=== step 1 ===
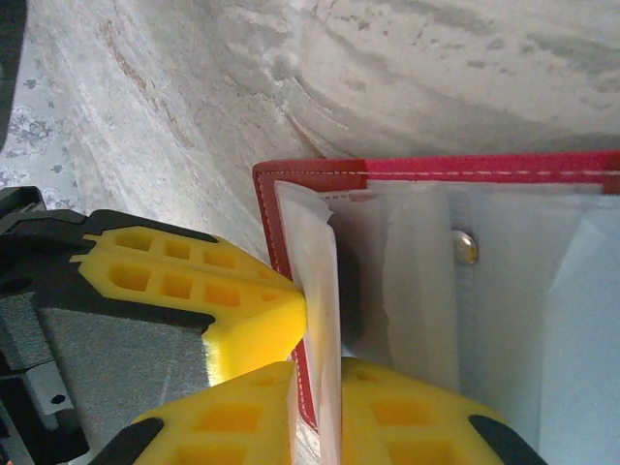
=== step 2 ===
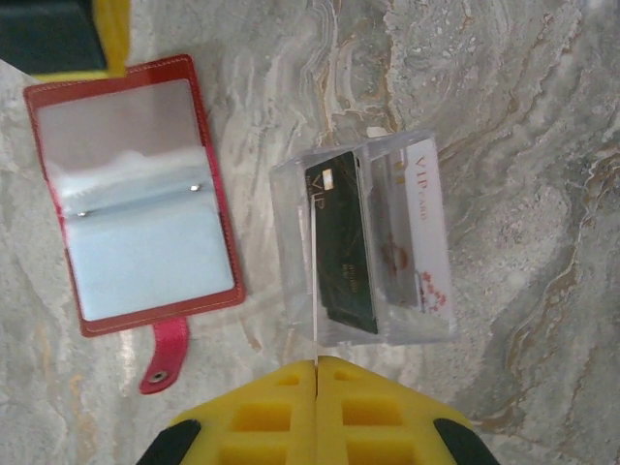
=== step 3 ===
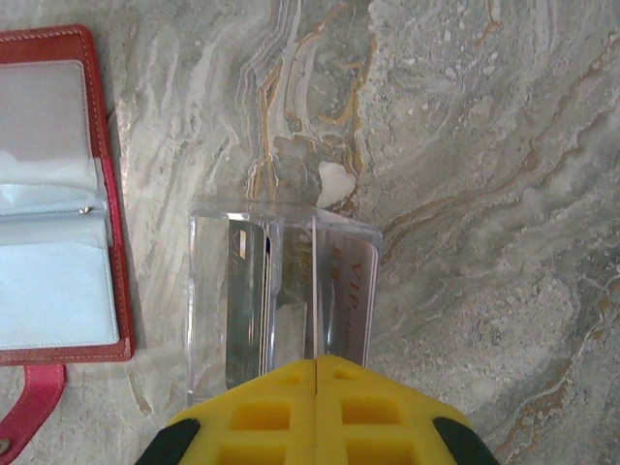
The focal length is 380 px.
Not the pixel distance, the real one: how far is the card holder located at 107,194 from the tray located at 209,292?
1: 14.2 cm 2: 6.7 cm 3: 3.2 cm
2
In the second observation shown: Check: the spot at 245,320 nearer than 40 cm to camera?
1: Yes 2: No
1
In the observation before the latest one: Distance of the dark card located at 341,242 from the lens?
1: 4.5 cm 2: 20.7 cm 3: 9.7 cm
2
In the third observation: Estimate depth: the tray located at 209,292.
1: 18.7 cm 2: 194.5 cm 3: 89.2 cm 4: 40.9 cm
1
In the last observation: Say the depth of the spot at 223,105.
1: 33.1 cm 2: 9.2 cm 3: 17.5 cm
3
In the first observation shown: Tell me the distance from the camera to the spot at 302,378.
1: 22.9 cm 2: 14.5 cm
2
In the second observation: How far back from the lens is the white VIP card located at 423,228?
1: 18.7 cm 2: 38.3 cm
1
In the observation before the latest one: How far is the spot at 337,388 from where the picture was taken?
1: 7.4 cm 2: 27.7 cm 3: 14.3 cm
1
